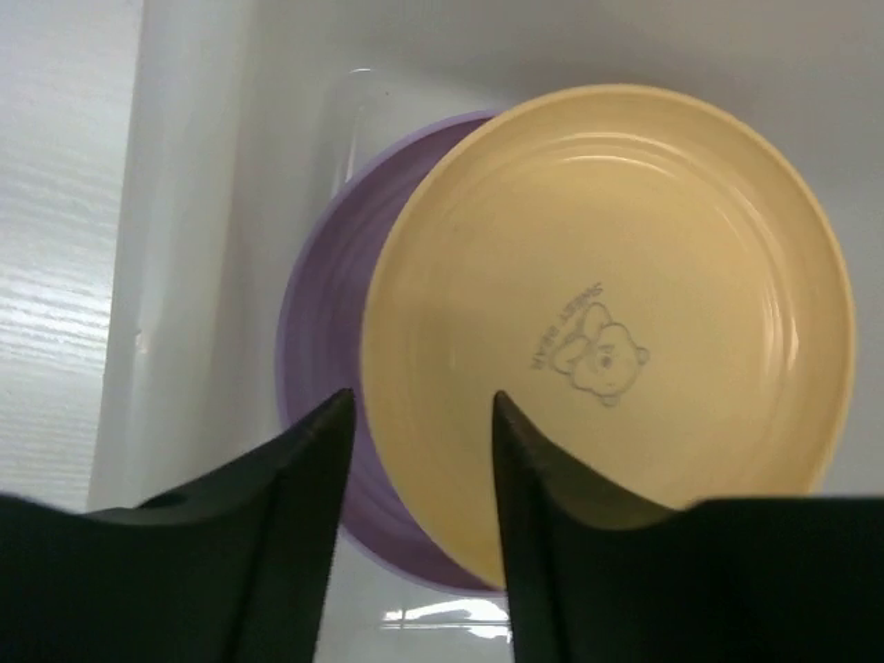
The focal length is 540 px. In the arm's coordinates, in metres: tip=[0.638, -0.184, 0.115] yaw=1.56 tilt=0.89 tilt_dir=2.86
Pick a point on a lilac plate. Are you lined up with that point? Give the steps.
Lilac plate: at (321, 323)
Where the gripper would land, going straight down: (364, 368)
Error right in the image ≈ -0.020 m
Error up in the image ≈ 0.019 m
Image right, in the arm's axes = (cos(yaw), sin(yaw)) = (cos(1.56), sin(1.56)) = (0.011, 1.000)
Image up, in the arm's axes = (-sin(yaw), cos(yaw)) = (-1.000, 0.011)
Move = error right × image right + error up × image up = -0.020 × (0.011, 1.000) + 0.019 × (-1.000, 0.011) = (-0.019, -0.020) m
Target = tip + move = (0.638, -0.184) + (-0.019, -0.020) = (0.619, -0.204) m
Distance to move = √((-0.019)² + (-0.020)²) = 0.028 m
Lined up (within 0.02 m)? 0.028 ≥ 0.02, so no
